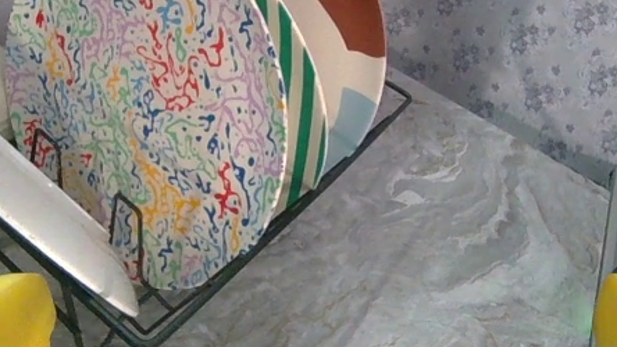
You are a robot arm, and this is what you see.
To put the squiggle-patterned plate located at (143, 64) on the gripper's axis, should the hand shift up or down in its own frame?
down
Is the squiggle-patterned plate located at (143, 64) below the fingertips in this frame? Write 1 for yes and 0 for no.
0
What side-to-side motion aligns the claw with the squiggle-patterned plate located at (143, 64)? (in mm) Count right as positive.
-116
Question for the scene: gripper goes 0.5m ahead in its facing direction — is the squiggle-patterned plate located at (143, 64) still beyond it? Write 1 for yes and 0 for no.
0
